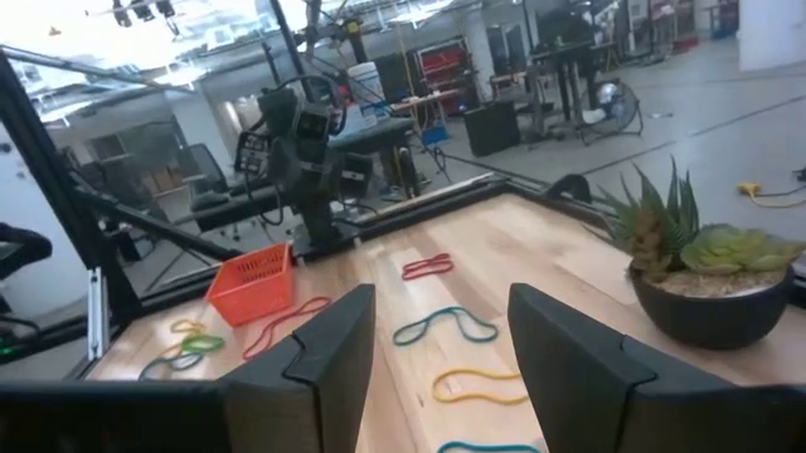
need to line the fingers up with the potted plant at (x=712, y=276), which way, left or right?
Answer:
right
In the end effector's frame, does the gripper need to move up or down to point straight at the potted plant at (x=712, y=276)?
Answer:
down
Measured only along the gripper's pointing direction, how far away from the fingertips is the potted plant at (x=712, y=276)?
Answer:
0.165 m
